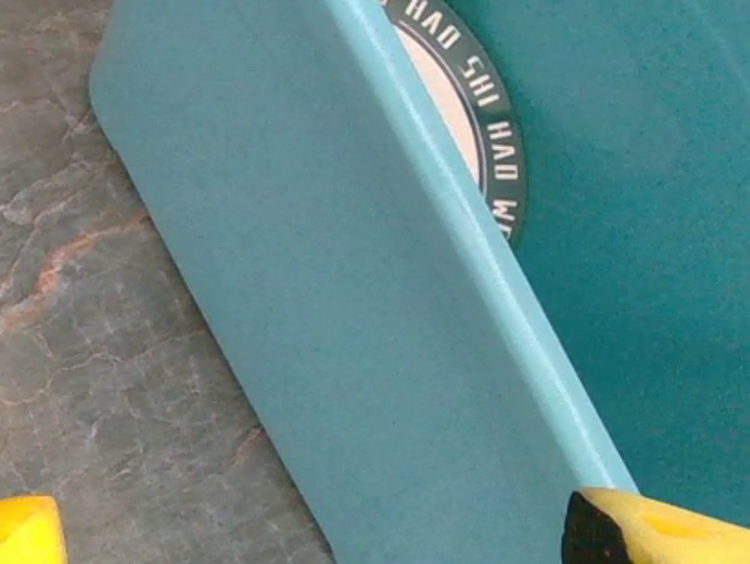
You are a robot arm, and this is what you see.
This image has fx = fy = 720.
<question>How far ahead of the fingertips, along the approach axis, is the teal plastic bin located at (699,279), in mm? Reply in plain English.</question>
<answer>The axial distance from the jaws to the teal plastic bin located at (699,279) is 232 mm.</answer>
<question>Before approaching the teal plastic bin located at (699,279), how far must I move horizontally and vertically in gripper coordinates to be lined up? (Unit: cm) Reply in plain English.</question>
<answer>The alignment correction needed for the teal plastic bin located at (699,279) in the gripper frame is 18.2 cm to the right and 8.1 cm down.</answer>
